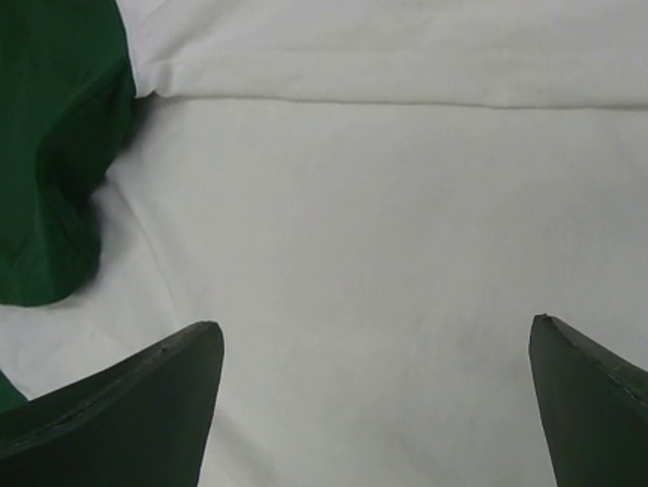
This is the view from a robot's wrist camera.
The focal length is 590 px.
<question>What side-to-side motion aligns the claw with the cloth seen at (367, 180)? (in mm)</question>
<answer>left: 8</answer>
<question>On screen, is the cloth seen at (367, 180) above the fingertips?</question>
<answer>yes</answer>
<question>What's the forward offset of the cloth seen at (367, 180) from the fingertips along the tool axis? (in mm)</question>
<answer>140</answer>
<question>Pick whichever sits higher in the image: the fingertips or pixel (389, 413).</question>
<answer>the fingertips</answer>
